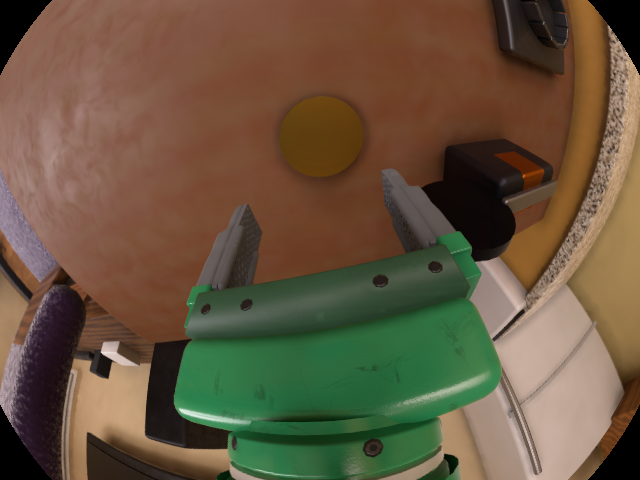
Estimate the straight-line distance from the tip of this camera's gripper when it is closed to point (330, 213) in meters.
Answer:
0.08

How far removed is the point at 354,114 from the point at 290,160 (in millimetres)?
67

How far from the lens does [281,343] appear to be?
0.173ft

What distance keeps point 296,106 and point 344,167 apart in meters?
0.07

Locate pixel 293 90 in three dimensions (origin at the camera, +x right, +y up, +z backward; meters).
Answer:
(-0.021, 0.119, -0.143)

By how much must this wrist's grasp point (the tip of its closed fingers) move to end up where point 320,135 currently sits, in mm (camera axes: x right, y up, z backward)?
(2, 60, -14)

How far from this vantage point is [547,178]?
0.13 meters

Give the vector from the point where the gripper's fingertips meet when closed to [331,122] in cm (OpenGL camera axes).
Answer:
(1.1, 6.9, -0.8)

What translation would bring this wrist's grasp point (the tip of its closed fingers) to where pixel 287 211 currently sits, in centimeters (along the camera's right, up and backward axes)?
(-3.1, 0.2, -6.5)

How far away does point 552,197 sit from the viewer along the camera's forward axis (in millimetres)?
298

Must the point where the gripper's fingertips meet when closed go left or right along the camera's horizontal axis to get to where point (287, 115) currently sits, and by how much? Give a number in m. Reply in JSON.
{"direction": "left", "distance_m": 0.023}

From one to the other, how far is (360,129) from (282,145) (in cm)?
6.8

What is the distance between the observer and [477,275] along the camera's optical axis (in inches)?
2.46

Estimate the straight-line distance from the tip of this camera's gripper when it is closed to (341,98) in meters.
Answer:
0.09

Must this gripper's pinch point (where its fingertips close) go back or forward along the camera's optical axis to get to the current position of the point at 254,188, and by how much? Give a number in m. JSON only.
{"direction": "forward", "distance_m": 0.041}

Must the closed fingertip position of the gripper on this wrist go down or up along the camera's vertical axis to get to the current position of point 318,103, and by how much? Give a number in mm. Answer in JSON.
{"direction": "up", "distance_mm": 81}

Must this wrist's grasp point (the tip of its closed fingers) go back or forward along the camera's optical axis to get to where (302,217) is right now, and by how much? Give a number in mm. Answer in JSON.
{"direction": "forward", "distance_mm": 73}

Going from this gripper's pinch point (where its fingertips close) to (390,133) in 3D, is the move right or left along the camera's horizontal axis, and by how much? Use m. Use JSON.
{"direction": "right", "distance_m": 0.068}

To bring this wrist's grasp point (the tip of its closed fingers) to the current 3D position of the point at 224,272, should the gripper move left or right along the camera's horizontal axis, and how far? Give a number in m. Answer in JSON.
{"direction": "left", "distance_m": 0.045}

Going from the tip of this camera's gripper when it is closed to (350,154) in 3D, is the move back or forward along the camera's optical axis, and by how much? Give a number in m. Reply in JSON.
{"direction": "forward", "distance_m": 0.029}
